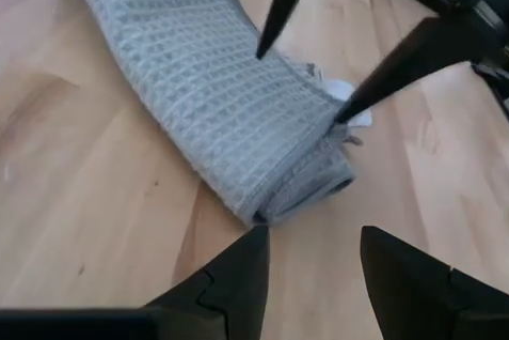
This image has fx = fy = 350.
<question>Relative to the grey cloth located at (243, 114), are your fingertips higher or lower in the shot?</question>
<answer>In the shot, the fingertips appear lower than the grey cloth located at (243, 114).</answer>
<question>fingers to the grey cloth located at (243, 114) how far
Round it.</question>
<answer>Looks like 9 cm.</answer>
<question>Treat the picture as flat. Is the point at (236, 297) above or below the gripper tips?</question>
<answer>In the picture, the point at (236, 297) is below the gripper tips.</answer>
